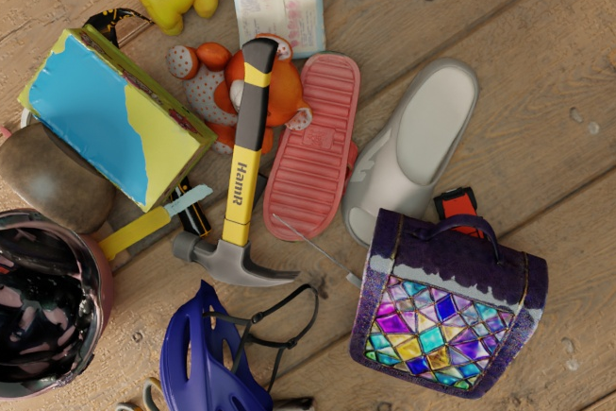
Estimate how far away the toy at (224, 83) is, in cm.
107.1
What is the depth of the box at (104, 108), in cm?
107.5
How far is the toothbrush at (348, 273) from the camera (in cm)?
110.7
